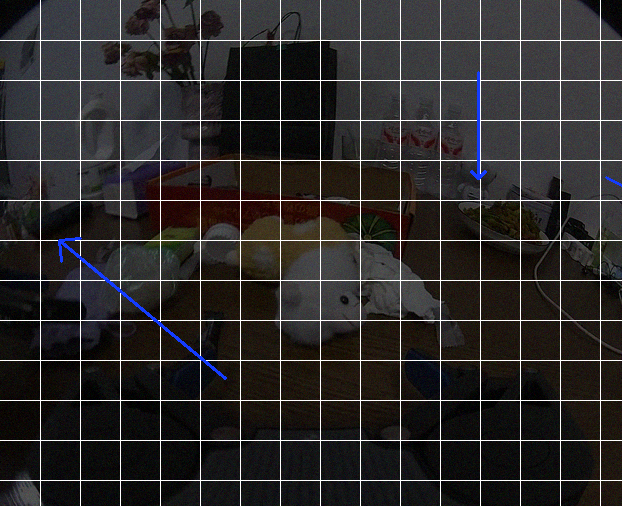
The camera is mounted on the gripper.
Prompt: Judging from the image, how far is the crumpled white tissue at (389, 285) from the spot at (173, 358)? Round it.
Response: Just about 7 inches.

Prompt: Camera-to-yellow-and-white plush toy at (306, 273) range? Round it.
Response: About 8 inches.

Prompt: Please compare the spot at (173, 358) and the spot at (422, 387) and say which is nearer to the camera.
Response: The spot at (422, 387) sits closer.

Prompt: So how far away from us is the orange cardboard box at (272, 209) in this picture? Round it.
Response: 11 inches, roughly.

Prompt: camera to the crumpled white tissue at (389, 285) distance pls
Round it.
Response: It's roughly 9 inches from the lens.

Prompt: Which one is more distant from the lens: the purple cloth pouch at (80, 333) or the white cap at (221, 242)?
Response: The white cap is further.

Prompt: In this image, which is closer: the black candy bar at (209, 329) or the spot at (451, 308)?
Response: Should be the black candy bar at (209, 329).

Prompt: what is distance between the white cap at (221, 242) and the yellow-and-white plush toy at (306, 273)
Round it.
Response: About 5 inches.

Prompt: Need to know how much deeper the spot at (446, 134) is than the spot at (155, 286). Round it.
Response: The spot at (446, 134) is 13 inches farther back.

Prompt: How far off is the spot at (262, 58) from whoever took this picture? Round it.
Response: Roughly 20 inches from the viewpoint.

